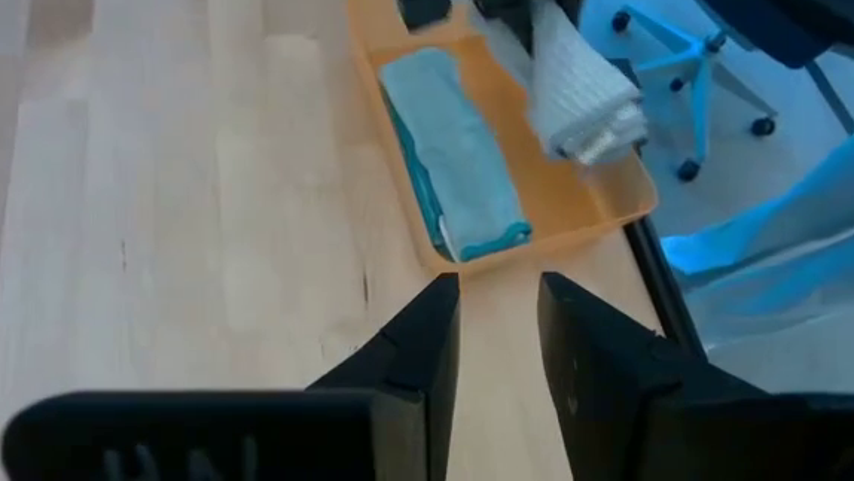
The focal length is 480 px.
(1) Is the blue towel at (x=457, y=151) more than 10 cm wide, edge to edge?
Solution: no
